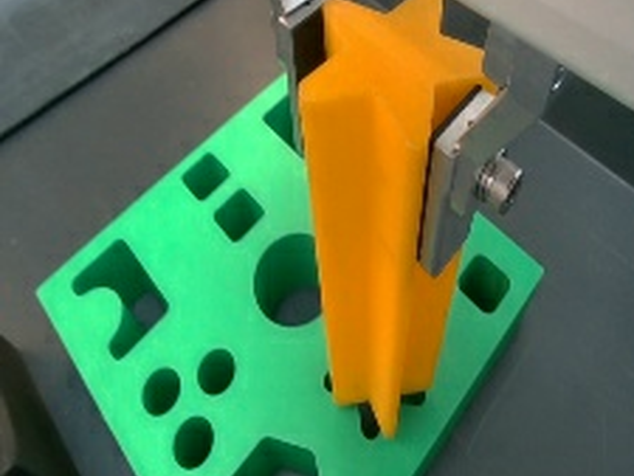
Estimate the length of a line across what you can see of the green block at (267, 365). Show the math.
True span ≈ 23.8 cm
Edges: (90, 245), (421, 470)
Apparent span = √((421 − 90)² + (470 − 245)²) = 400 px
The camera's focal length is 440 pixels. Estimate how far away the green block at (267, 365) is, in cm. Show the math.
Distance = focal length × true span ÷ apparent span = 440 × 23.8 ÷ 400 = 26.2 cm
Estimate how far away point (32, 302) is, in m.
0.333
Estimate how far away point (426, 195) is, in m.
0.126
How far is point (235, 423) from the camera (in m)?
0.240
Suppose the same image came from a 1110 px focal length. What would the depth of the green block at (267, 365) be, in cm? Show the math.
Distance = focal length × true span ÷ apparent span = 1110 × 23.8 ÷ 400 = 66.0 cm
